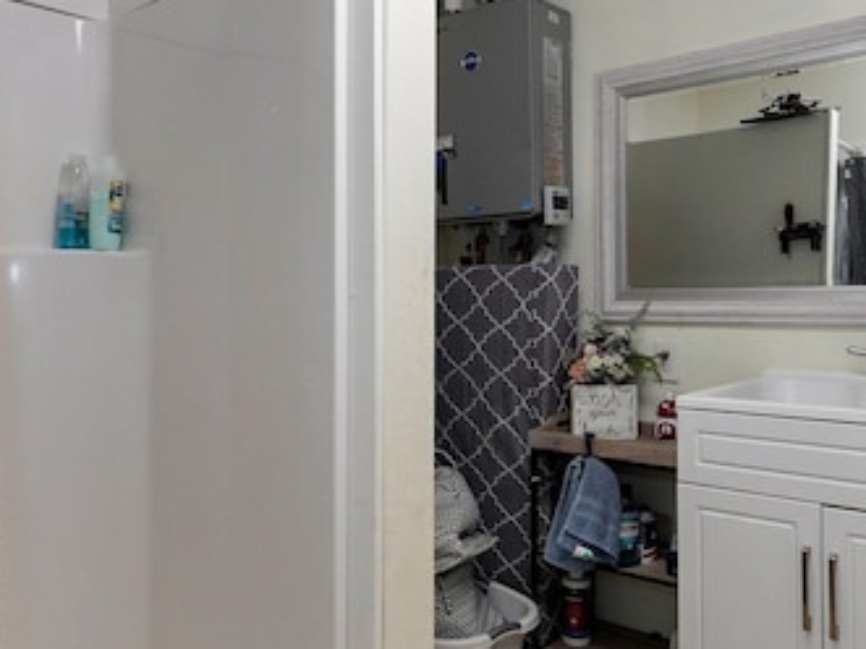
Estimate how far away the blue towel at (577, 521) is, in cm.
222.7
